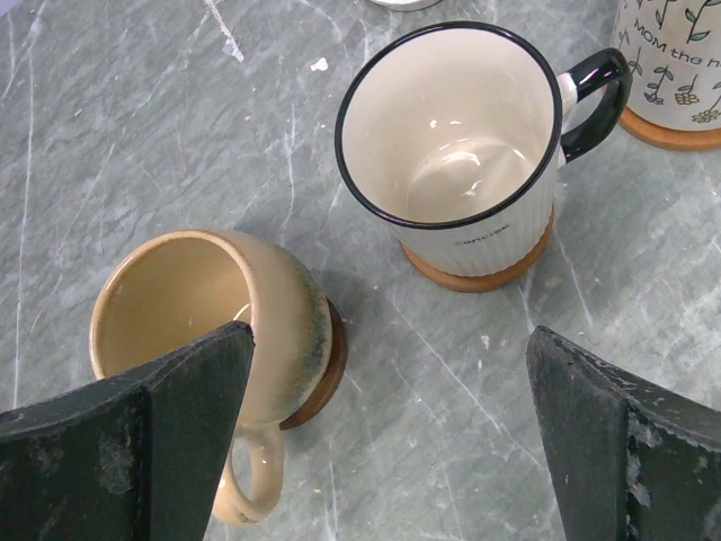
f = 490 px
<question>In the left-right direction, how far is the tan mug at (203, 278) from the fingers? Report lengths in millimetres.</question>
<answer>Left by 102 millimetres.</answer>
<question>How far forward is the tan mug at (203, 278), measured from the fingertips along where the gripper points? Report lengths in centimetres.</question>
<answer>Roughly 7.8 centimetres.</answer>
